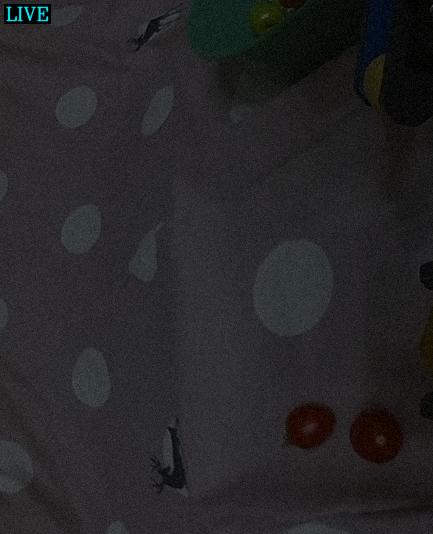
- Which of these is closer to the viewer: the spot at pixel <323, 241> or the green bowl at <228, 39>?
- Closer: the spot at pixel <323, 241>
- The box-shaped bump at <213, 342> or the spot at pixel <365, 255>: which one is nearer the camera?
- The spot at pixel <365, 255>, I think.
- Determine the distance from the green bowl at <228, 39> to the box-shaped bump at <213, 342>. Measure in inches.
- They're about 10.6 inches apart.
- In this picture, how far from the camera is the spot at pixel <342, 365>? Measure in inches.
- It's roughly 10.3 inches from the lens.
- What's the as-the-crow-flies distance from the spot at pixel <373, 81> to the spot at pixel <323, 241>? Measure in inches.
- Roughly 6.4 inches.
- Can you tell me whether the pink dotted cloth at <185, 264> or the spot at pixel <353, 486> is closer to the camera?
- The spot at pixel <353, 486>, by the look of it.
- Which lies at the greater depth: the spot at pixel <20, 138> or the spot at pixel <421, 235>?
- It would be the spot at pixel <20, 138>.
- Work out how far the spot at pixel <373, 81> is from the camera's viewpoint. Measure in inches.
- Maybe 5.4 inches.
